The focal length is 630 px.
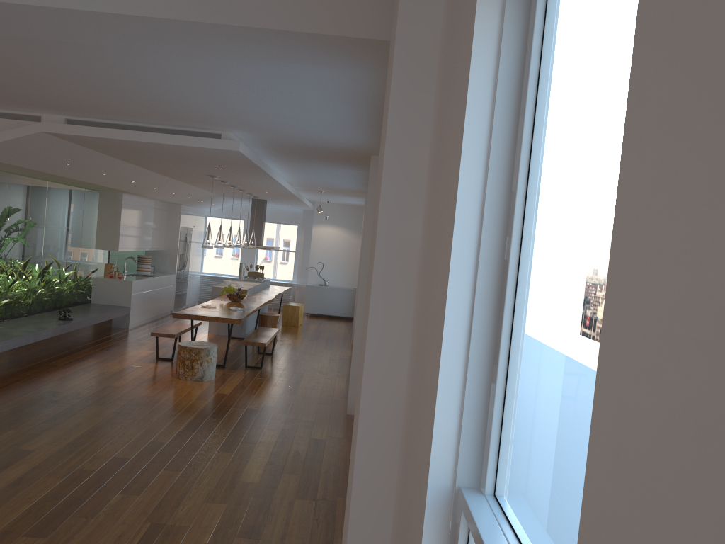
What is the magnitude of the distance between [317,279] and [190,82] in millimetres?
11238

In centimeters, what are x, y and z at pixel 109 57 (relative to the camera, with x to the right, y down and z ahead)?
(-145, -123, 359)

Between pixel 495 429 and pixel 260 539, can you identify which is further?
pixel 260 539

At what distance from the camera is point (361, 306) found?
6537mm

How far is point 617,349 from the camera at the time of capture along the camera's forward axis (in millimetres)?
411

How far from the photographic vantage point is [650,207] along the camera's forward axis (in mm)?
383

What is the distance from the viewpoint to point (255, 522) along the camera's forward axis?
3.91m

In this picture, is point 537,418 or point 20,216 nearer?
point 537,418

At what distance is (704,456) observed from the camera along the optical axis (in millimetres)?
301

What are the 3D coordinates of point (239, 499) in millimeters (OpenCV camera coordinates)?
(-827, 1528, 4227)

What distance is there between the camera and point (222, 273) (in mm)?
15785

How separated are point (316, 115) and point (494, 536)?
403cm

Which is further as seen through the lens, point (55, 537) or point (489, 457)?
point (55, 537)

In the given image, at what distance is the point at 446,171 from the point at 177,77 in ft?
9.99

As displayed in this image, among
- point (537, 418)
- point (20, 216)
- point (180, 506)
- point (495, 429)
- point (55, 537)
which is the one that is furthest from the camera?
point (20, 216)

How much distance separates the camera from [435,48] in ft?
5.80

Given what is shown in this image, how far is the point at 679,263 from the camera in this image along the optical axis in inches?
13.5

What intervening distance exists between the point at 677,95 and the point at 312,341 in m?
10.9

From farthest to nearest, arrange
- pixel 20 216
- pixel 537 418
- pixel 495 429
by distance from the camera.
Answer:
pixel 20 216, pixel 495 429, pixel 537 418

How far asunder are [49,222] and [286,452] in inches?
227

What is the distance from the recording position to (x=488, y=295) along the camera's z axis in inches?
46.1

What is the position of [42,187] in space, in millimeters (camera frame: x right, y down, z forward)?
(-4414, -1166, 8650)

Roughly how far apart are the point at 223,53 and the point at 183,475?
301 centimetres
